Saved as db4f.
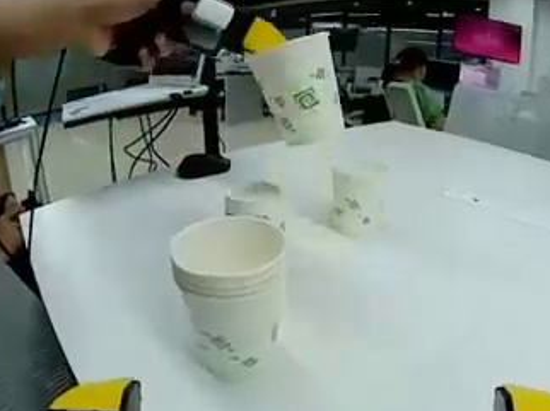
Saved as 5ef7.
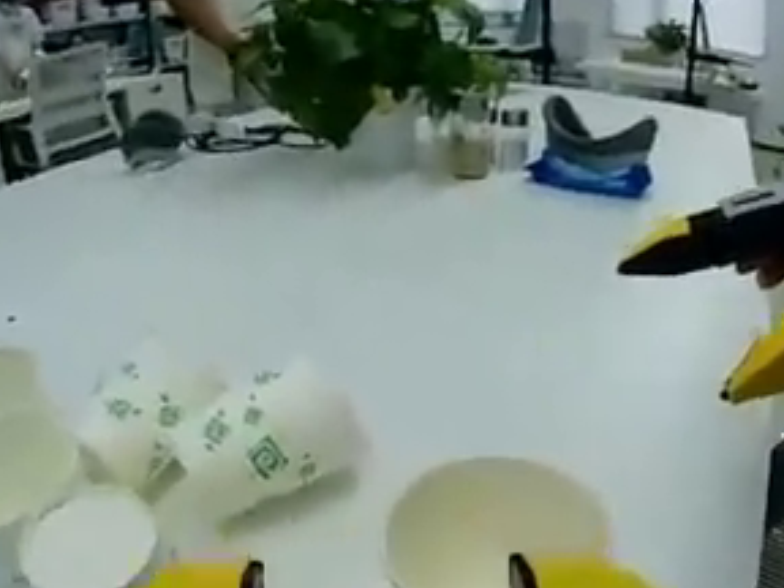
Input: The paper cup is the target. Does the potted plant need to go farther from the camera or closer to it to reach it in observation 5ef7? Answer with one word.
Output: Closer.
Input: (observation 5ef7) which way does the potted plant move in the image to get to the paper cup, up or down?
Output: Down.
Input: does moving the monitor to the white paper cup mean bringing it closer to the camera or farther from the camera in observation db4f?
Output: Closer.
